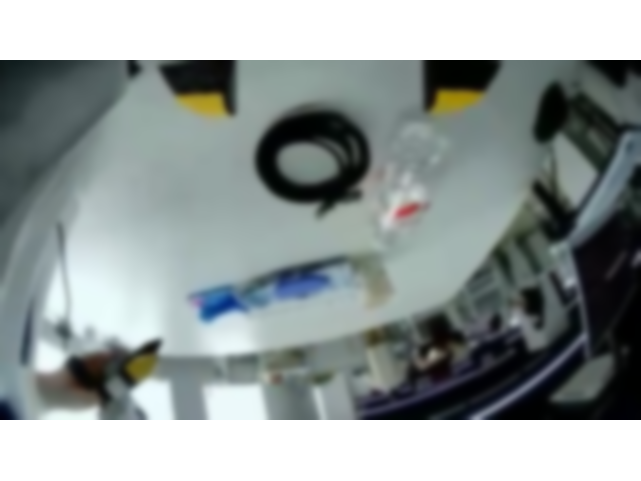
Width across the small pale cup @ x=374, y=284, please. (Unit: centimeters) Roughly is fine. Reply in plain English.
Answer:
The small pale cup @ x=374, y=284 measures 5 centimetres across.
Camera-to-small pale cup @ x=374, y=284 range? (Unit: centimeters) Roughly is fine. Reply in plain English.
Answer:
The distance between the lens and the small pale cup @ x=374, y=284 is 38 centimetres.
